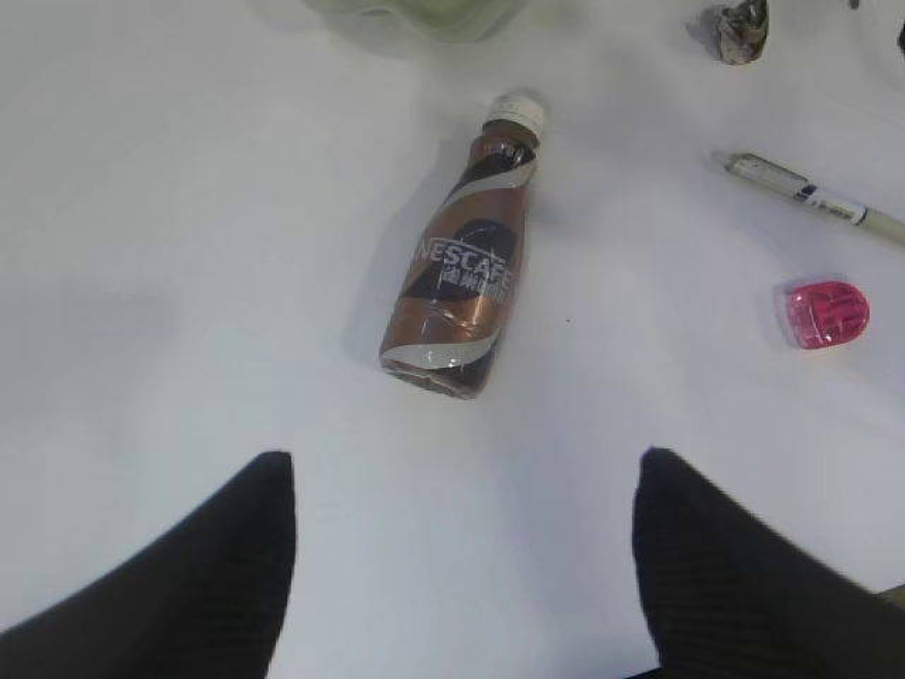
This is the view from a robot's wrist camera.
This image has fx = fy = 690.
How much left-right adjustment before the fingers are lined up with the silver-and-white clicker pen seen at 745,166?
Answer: 170 millimetres right to line up with the silver-and-white clicker pen seen at 745,166.
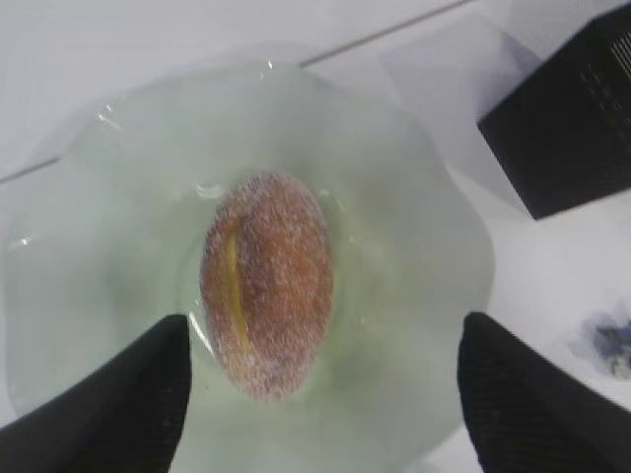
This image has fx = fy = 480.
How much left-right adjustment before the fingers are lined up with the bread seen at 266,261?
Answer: 24 millimetres left to line up with the bread seen at 266,261.
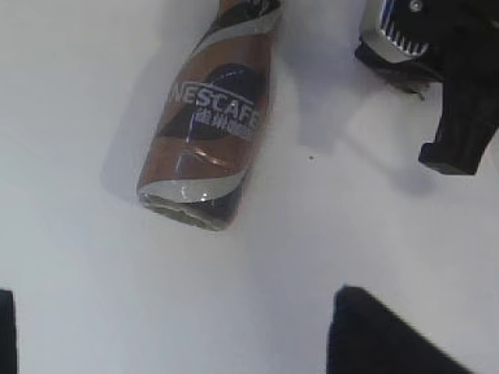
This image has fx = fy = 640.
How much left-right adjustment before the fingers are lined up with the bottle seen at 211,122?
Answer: 22 millimetres right to line up with the bottle seen at 211,122.
